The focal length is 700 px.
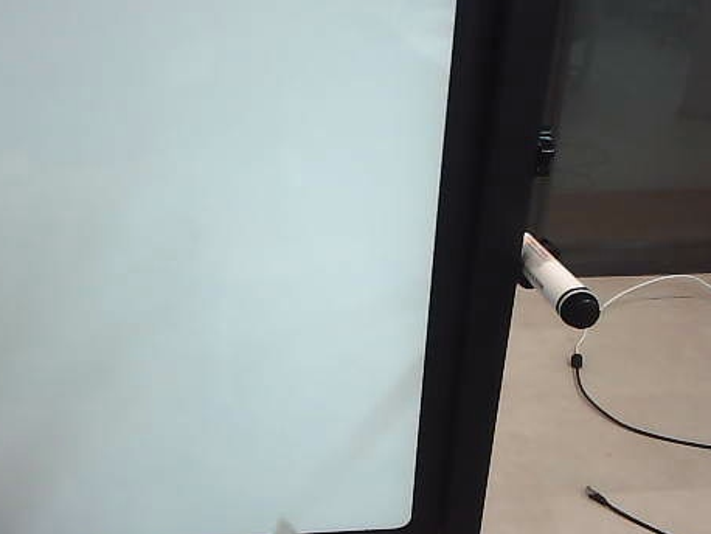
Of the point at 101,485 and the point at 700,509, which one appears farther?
the point at 700,509

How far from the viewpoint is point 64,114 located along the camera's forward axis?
27.8cm

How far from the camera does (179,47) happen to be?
272 mm

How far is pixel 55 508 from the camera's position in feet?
1.179

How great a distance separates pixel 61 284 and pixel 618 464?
1341 mm

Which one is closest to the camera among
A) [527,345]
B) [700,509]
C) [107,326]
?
[107,326]

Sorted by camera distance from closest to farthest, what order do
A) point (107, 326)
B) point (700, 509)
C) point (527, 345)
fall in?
point (107, 326) → point (700, 509) → point (527, 345)

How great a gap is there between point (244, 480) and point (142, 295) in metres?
0.117

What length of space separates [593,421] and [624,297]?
66.5 cm

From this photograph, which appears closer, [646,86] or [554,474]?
[554,474]

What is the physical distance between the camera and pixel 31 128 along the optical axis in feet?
0.915

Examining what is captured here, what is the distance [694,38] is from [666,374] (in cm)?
89.1

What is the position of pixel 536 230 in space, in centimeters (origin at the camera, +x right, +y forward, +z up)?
(53.6, 211.8, 10.7)

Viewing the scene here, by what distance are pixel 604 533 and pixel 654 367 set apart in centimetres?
62.5

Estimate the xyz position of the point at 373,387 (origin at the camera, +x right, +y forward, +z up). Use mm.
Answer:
(9, 349, -60)

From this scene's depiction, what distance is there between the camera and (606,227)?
2.141 metres

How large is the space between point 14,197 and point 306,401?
0.529ft

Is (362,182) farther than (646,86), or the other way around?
(646,86)

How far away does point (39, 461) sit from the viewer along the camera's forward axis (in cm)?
34.6

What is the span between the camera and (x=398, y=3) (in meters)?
0.273

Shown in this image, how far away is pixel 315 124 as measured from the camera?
289mm

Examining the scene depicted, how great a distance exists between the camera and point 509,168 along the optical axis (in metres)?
0.292

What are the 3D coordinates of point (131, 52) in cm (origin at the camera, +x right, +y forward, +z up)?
(-8.5, 27.0, 8.2)
